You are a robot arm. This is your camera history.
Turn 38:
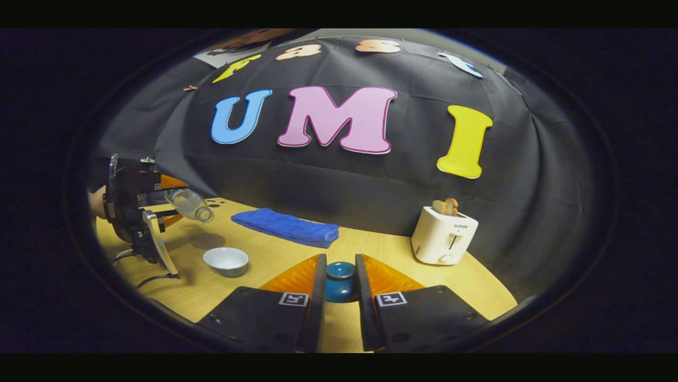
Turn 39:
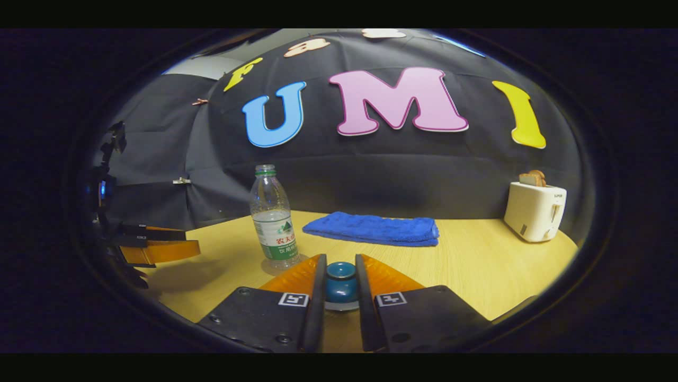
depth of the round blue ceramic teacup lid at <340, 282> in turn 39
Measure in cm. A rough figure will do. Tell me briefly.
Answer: It's roughly 11cm from the lens.
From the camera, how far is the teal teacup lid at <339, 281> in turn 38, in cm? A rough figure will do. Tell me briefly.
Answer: 11cm from the camera.
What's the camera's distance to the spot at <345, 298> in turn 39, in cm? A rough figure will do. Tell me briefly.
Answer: It's roughly 10cm from the lens.
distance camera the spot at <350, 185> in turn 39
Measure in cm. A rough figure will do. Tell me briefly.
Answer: Close to 50cm.
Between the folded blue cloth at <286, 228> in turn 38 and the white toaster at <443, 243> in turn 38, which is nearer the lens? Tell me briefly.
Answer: Looks like the white toaster.
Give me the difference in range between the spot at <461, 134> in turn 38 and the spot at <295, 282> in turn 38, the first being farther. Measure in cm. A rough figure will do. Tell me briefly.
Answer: Just about 27cm.
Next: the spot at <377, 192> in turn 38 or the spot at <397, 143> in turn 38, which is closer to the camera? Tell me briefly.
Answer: The spot at <397, 143> in turn 38 is nearer the lens.
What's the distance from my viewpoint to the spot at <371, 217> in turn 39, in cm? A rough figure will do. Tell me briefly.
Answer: It's 48cm away.
